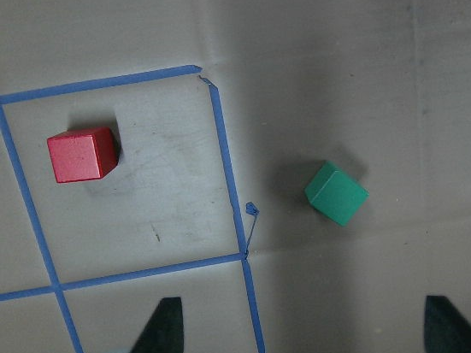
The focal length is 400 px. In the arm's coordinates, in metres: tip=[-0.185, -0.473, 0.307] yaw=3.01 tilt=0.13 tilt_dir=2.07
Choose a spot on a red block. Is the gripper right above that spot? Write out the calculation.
Red block: at (82, 154)
Where the gripper would land: (267, 152)
Offset right in the image ≈ -0.193 m
Offset up in the image ≈ 0.015 m
Image right, in the arm's axes = (cos(yaw), sin(yaw)) = (cos(3.01), sin(3.01)) = (-0.991, 0.131)
Image up, in the arm's axes = (-sin(yaw), cos(yaw)) = (-0.131, -0.991)
Move = offset right × image right + offset up × image up = -0.193 × (-0.991, 0.131) + 0.015 × (-0.131, -0.991) = (0.189, -0.040) m
Goal = tip + move = (-0.185, -0.473) + (0.189, -0.040) = (0.004, -0.513) m
Distance to move = √(0.189² + (-0.040)²) = 0.193 m
Lined up (within 0.02 m)? 0.193 ≥ 0.02, so no
